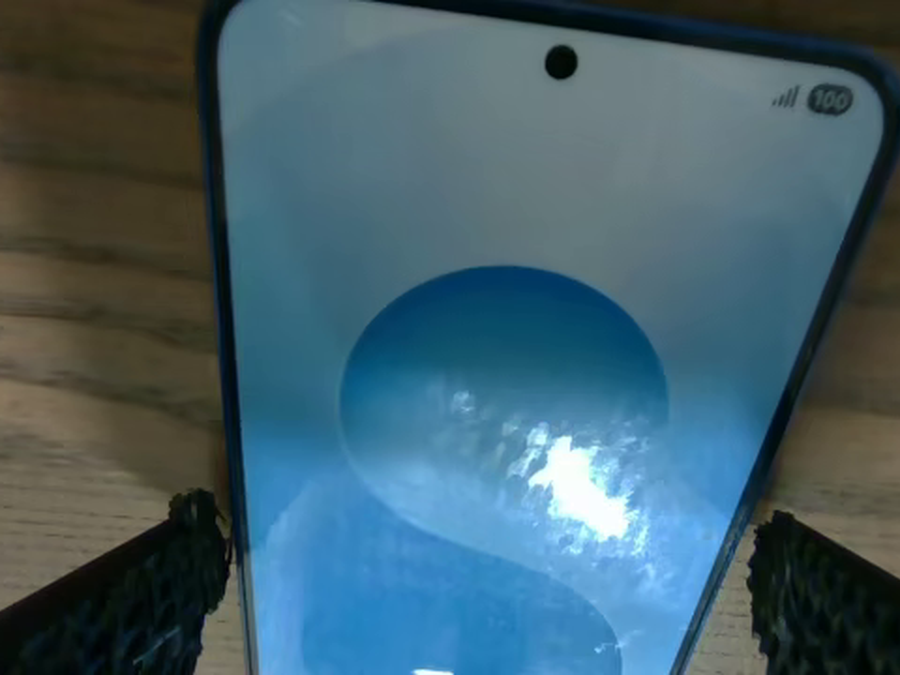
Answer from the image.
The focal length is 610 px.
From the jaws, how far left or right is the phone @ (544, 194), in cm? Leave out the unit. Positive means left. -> -0.7
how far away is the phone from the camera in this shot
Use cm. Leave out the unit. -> 7.1
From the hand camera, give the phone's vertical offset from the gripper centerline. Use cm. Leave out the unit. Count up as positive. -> 5.6
